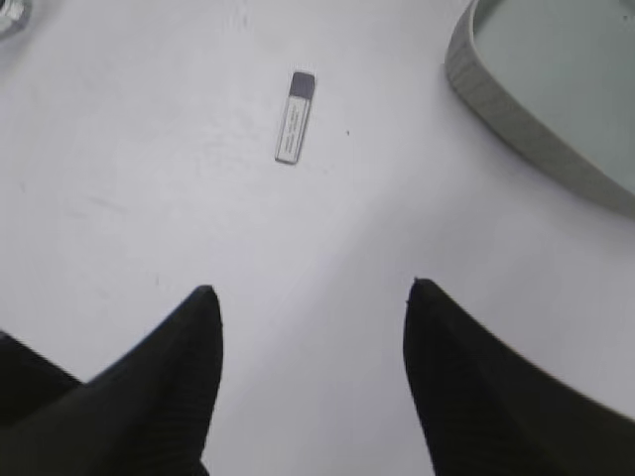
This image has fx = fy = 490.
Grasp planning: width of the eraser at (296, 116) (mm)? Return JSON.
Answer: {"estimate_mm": 18}
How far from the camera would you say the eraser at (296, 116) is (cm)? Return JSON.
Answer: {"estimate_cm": 33.2}
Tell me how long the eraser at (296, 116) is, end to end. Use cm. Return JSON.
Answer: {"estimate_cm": 6.3}
